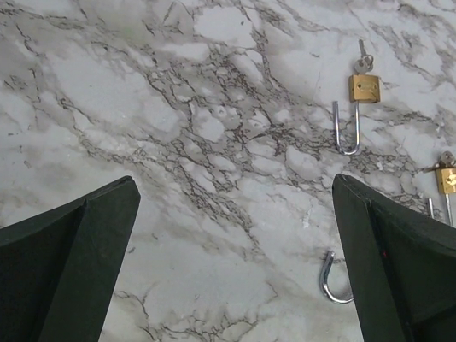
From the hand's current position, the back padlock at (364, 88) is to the right.
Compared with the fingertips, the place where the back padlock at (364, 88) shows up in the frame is higher.
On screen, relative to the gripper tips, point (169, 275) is lower.
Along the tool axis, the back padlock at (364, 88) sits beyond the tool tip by 16.8 cm.
